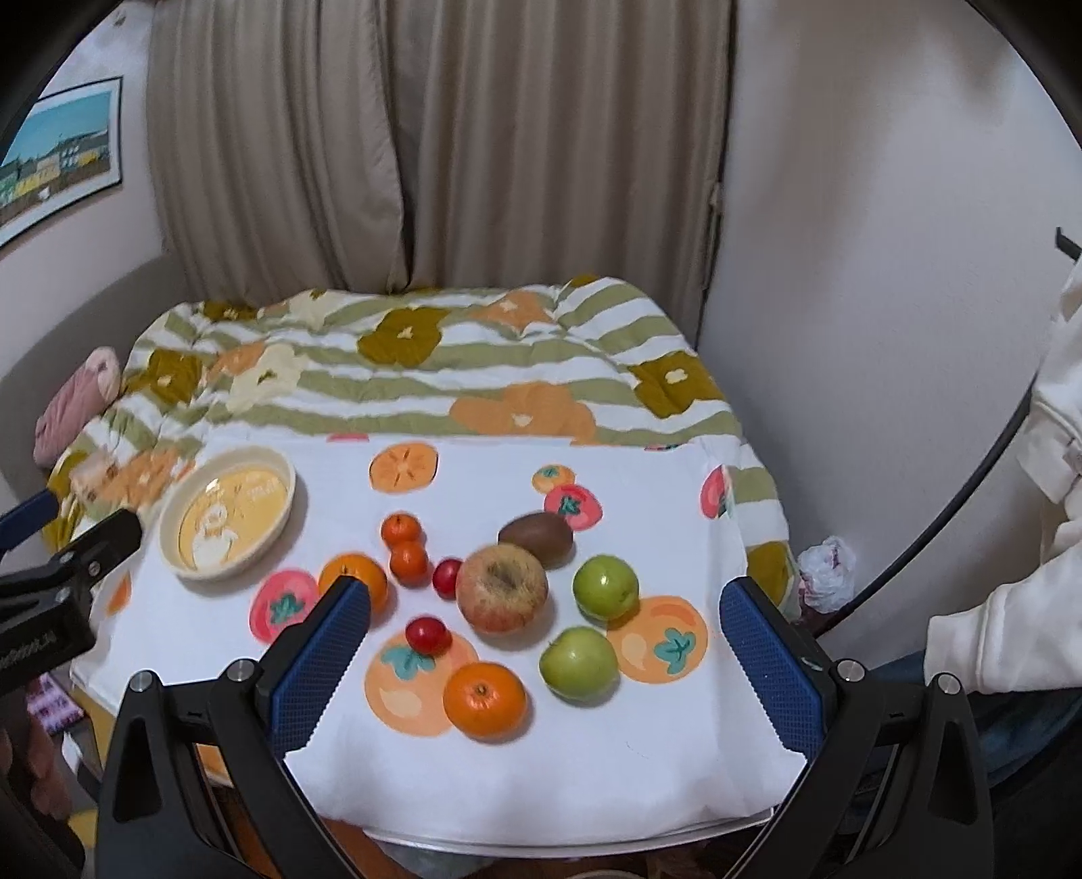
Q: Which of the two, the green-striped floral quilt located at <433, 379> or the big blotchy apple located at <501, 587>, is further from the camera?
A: The green-striped floral quilt sits farther back.
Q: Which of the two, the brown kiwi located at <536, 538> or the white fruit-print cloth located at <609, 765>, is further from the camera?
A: The brown kiwi sits farther back.
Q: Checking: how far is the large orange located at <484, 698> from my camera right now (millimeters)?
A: Roughly 240 mm from the viewpoint.
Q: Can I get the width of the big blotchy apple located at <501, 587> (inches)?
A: 2.7 in or so.
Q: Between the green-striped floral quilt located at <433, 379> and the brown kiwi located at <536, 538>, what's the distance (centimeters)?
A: Estimated: 65.6 cm.
